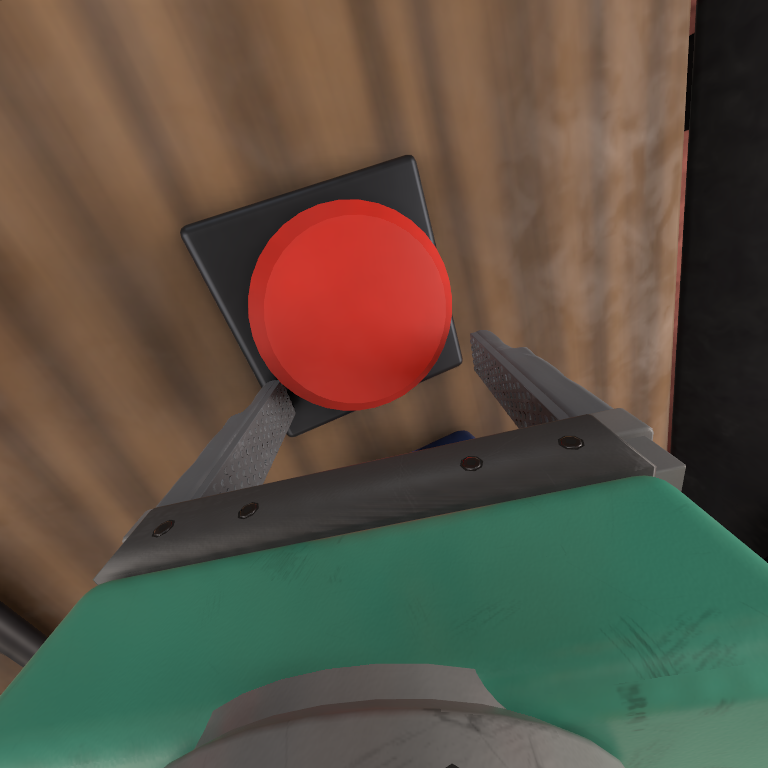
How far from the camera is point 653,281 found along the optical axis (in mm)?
262

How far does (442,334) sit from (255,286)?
0.091 meters

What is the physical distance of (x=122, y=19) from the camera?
5.36 inches

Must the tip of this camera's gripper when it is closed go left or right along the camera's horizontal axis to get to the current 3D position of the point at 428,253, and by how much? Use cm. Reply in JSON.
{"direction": "right", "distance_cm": 2.4}

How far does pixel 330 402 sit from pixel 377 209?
0.299ft

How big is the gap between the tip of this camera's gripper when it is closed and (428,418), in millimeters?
76

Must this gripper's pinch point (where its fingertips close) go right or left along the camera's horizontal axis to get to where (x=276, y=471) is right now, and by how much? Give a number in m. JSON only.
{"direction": "left", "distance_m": 0.072}

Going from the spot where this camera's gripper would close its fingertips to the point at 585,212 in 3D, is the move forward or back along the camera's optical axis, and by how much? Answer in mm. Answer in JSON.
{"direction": "forward", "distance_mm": 40}

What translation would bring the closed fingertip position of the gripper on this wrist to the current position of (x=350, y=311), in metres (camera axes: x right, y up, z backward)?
(-0.012, 0.028, 0.042)

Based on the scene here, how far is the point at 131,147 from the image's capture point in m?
0.150

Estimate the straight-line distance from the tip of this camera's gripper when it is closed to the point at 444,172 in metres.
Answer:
0.129

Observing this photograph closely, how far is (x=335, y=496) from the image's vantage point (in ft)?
0.224

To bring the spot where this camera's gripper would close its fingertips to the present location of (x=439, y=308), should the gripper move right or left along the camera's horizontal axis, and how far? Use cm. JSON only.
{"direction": "right", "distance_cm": 3.1}

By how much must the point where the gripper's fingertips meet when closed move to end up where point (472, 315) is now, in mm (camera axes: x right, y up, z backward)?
(66, 44, -41)

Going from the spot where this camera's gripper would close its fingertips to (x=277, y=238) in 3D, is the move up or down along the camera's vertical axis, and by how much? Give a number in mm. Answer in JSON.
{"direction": "up", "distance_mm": 56}

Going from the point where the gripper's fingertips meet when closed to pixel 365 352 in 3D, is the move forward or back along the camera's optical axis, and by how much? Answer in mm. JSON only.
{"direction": "back", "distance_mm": 34}

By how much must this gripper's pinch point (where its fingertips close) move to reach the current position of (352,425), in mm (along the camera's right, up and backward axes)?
(-19, -35, -42)

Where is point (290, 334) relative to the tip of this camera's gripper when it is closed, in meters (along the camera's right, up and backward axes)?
(-0.038, 0.017, 0.044)

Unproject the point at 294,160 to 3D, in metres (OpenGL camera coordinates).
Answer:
(-0.048, 0.119, -0.169)

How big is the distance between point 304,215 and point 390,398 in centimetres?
9.4
